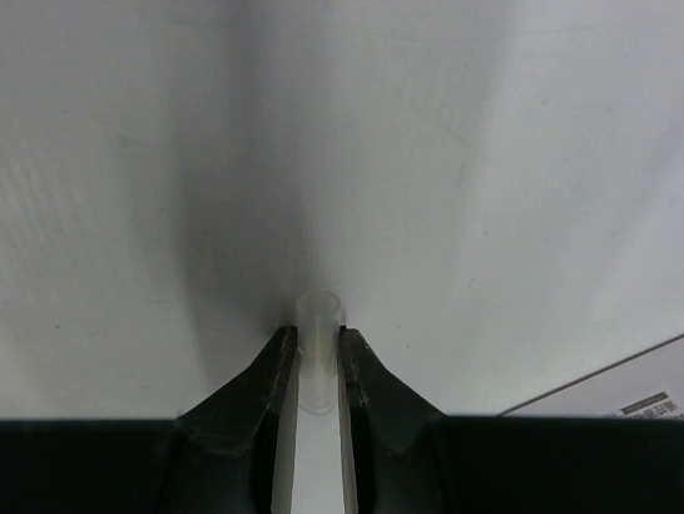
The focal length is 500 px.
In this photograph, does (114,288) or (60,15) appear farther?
(114,288)

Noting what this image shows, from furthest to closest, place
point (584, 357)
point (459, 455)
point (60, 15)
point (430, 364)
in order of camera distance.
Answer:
point (584, 357), point (430, 364), point (60, 15), point (459, 455)

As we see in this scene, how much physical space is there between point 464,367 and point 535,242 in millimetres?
63

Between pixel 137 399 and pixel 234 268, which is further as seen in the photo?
pixel 137 399

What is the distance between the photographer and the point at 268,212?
4.67 inches

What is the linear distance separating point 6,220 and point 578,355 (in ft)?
0.725

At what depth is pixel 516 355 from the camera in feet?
0.673

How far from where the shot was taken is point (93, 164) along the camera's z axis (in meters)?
0.097

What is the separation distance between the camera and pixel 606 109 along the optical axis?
133 millimetres

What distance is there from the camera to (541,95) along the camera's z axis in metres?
0.123

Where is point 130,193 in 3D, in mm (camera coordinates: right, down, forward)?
(-45, -14, 104)

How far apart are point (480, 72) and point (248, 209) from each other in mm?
61

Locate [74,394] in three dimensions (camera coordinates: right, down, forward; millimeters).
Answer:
(-77, 39, 137)

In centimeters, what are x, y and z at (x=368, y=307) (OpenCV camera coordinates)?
(0.8, 1.6, 15.4)

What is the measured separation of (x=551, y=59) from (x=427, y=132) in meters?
0.033

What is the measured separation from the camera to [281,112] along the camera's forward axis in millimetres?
103

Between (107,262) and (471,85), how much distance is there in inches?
3.69

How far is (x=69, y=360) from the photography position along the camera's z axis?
0.128 m

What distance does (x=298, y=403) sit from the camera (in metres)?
0.169

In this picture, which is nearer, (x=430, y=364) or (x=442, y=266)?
(x=442, y=266)

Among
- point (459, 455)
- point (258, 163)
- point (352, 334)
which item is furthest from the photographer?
point (352, 334)

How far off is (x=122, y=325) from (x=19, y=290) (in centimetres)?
2.6

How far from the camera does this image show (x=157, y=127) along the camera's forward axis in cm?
9.6
